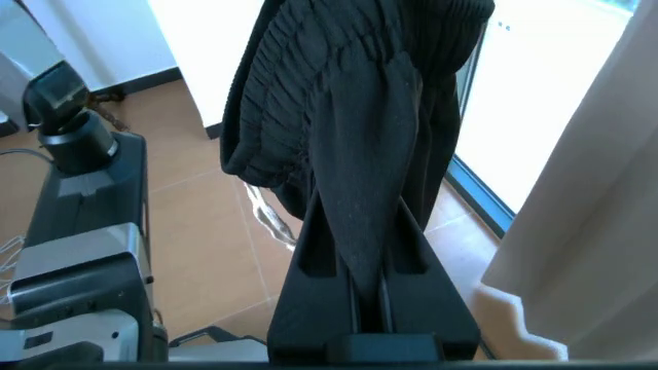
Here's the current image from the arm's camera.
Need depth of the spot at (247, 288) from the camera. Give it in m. 1.313 m.
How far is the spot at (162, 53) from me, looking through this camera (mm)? 2337 mm.
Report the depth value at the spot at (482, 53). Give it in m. 1.202 m.
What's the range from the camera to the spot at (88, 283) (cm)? 40.9 cm.
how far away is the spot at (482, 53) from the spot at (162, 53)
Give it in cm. 213.3 cm.
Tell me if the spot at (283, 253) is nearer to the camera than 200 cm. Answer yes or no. Yes.
